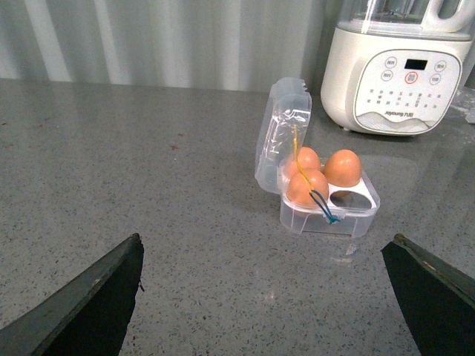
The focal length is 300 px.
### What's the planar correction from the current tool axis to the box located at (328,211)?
right: 3.1 inches / down: 3.8 inches

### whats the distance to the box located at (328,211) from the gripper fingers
approx. 7.8 inches

